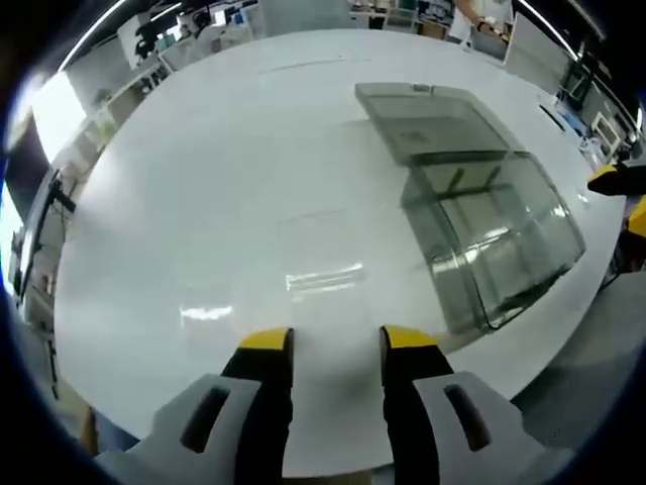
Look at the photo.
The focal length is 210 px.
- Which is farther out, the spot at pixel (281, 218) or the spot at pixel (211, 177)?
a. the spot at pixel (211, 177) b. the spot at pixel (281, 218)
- a
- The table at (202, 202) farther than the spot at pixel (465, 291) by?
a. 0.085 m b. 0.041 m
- a
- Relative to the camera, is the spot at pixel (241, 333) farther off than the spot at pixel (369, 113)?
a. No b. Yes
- a
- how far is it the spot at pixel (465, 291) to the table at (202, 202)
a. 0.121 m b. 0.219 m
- b
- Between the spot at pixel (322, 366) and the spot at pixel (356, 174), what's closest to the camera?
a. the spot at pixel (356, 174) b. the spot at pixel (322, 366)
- b
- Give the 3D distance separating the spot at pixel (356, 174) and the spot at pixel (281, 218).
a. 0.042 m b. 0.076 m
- b
